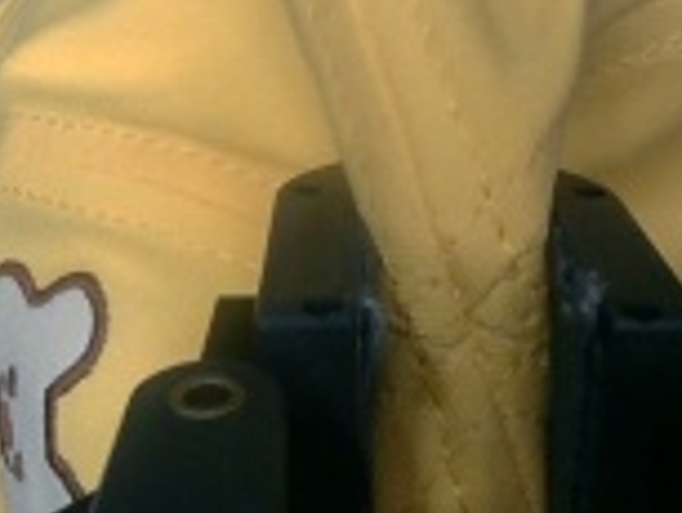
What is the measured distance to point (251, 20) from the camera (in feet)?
0.347

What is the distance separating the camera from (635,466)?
8.1 cm

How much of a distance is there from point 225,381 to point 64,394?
0.038m

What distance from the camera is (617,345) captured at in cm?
7.7

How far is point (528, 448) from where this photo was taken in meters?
0.091

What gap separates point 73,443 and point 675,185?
0.292ft

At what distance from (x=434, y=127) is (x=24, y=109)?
0.183 ft

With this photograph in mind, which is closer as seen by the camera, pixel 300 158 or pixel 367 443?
pixel 367 443

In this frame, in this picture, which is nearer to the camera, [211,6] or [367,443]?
[367,443]

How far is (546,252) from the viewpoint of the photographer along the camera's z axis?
0.091 m

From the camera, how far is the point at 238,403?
0.071 m

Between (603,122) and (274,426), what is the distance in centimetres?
7.8

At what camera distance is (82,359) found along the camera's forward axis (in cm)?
10.4

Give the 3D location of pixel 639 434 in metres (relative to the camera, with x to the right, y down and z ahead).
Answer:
(0.024, 0.015, 0.080)

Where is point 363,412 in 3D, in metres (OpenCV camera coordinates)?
(0.002, 0.013, 0.080)

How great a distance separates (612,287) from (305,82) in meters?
0.041

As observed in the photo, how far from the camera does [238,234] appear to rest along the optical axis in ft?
0.343

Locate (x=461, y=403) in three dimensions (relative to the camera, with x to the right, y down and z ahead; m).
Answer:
(0.011, 0.013, 0.090)

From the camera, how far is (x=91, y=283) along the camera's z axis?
10.5 cm

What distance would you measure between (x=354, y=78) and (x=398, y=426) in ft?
0.107
